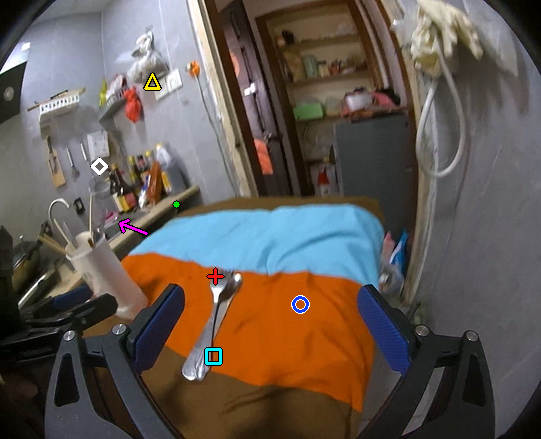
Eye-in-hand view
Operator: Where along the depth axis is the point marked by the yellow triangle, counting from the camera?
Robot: 0.676 meters
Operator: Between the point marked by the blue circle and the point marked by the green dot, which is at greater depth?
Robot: the point marked by the green dot
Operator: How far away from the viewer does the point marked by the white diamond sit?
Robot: 0.841 meters
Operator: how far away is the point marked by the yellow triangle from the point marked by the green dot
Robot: 0.610 meters
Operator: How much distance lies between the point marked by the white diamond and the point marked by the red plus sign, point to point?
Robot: 1.103 meters
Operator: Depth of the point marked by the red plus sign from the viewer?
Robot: 0.286 meters
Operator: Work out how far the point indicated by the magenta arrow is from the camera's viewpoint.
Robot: 0.851 meters
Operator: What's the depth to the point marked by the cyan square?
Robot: 0.183 meters
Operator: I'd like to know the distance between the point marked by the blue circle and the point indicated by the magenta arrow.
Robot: 0.999 meters
